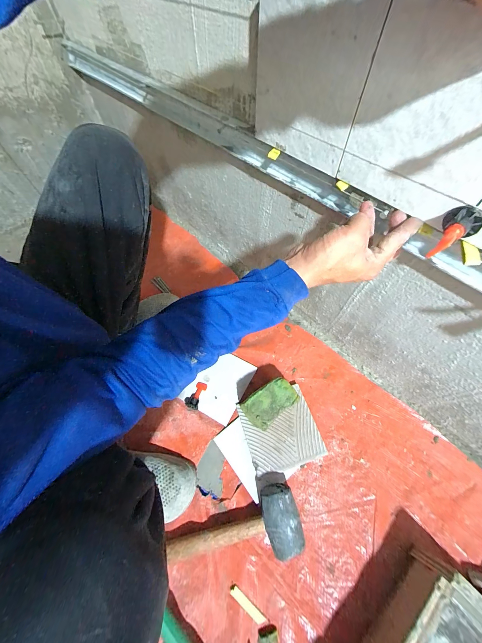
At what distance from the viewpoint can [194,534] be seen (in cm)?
44.4

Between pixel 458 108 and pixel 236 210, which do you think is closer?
pixel 458 108

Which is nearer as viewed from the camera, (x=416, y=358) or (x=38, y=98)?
(x=416, y=358)

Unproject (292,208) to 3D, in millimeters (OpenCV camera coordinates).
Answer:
(92, -203, 445)

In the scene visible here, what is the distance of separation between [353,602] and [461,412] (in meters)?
0.365

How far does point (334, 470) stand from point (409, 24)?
24.21 inches

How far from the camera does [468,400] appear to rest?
417 millimetres

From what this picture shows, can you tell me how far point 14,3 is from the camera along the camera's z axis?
0.551 ft

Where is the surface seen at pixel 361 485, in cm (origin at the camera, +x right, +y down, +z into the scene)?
(23.5, 31.8, 48.1)

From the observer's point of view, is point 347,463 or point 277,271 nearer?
point 277,271

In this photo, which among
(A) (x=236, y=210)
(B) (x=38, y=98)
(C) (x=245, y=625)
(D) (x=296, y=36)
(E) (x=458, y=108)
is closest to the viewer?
(E) (x=458, y=108)

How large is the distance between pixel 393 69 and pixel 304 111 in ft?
0.339

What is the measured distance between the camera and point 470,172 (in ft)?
0.738

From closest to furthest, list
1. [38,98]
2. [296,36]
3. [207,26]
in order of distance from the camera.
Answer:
[296,36]
[207,26]
[38,98]

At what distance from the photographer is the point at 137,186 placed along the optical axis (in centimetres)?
36.9

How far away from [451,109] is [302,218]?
0.794 ft

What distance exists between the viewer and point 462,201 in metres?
0.241

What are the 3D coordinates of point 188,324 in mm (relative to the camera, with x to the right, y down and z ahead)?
(-57, 3, 272)

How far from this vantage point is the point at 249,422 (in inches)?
20.63

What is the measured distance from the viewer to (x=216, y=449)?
52.2cm

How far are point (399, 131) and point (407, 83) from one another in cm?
3.5

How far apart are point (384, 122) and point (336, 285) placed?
0.275 m

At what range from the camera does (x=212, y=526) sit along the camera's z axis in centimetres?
44.2
